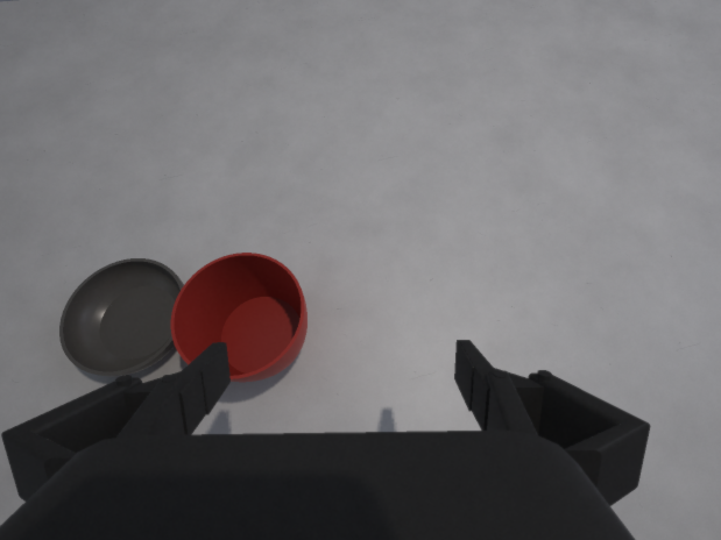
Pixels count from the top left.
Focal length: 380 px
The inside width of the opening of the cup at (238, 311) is 0.08 m.
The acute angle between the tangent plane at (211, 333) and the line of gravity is 14°.
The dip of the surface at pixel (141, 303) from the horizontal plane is 0°.
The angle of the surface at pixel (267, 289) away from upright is 15°.
